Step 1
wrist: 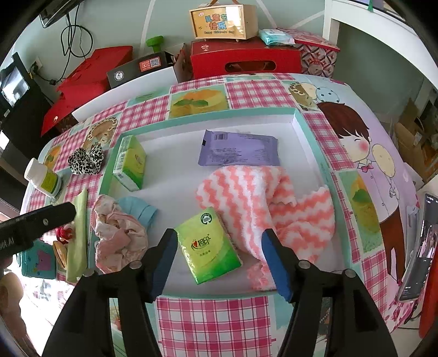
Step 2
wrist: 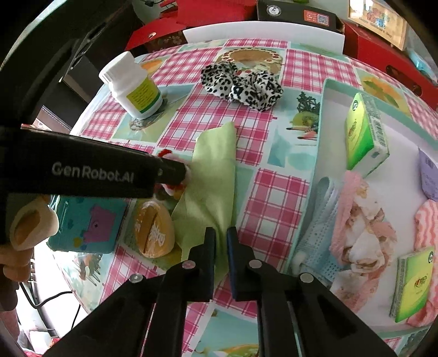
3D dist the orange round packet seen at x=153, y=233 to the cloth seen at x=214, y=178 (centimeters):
6.8
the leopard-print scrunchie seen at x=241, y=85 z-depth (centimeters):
15.1
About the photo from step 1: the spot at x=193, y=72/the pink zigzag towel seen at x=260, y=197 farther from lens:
spot at x=193, y=72
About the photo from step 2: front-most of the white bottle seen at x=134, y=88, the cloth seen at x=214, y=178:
cloth
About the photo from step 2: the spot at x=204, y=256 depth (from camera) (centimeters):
9.0
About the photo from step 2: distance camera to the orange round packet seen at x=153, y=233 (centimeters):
12.5
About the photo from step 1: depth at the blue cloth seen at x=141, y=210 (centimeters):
17.9
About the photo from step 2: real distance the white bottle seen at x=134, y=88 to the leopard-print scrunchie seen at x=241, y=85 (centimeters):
13.1
